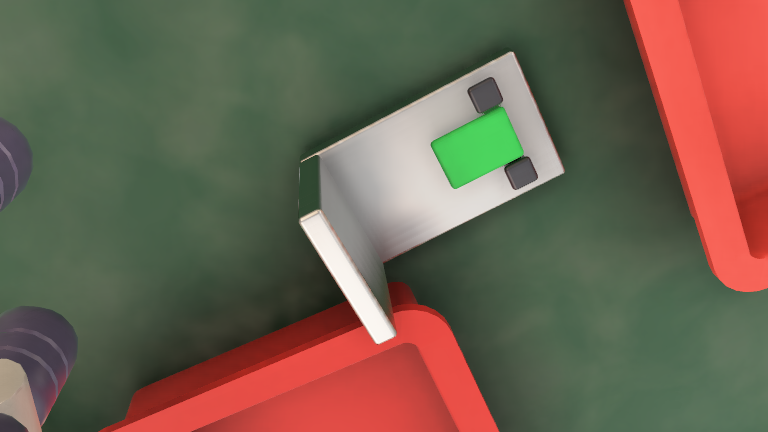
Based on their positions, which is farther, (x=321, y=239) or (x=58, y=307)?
(x=58, y=307)

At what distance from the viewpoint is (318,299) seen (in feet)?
0.93

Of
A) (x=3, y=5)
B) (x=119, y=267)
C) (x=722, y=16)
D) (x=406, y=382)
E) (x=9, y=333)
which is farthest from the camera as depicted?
(x=406, y=382)

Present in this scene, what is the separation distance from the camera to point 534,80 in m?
0.26

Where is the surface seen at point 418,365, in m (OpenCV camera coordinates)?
(0.014, 0.061, 0.298)

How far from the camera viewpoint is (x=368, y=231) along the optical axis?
0.27m

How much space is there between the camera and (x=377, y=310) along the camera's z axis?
0.22 metres

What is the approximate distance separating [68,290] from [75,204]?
3.5 centimetres

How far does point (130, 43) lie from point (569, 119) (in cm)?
15.2

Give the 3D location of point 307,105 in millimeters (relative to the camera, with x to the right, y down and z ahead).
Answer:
(-26, -38, 253)

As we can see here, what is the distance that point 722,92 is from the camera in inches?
10.32

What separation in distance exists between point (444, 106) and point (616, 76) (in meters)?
0.06

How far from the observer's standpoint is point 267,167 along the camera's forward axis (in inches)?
10.26

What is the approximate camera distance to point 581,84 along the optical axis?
25.9 centimetres

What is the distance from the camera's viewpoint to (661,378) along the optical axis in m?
0.32

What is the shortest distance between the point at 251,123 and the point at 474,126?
7.6cm

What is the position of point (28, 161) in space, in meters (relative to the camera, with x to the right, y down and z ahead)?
(-0.093, -0.014, 0.193)

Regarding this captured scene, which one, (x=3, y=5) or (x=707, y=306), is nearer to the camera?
(x=3, y=5)

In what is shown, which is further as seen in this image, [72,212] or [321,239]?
[72,212]

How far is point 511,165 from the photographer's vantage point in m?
0.26

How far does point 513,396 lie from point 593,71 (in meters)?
0.14

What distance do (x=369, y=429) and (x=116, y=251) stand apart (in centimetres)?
12.6

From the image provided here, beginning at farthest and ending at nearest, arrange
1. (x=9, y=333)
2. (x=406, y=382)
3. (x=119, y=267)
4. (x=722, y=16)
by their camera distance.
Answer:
1. (x=406, y=382)
2. (x=119, y=267)
3. (x=722, y=16)
4. (x=9, y=333)
